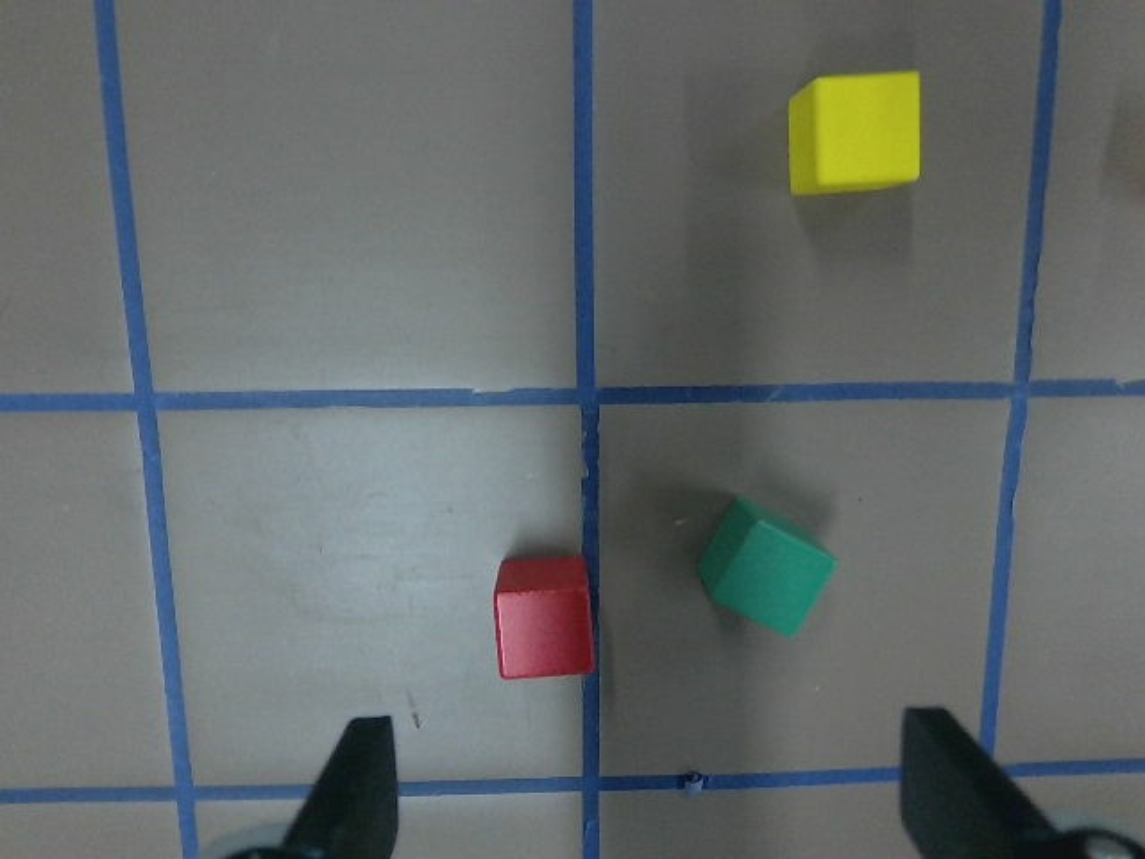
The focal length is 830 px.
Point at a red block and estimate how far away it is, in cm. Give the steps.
Pixel: (542, 609)
Endpoints: (539, 559), (547, 675)
Size in pixels = √((547 − 539)² + (675 − 559)²) = 116 px
True size ≈ 6.4 cm
Distance = focal length × true size / size in pixels = 830 × 6.4 / 116 = 45.8 cm
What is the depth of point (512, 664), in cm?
42.5
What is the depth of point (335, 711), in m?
0.485
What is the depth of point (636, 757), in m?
0.498
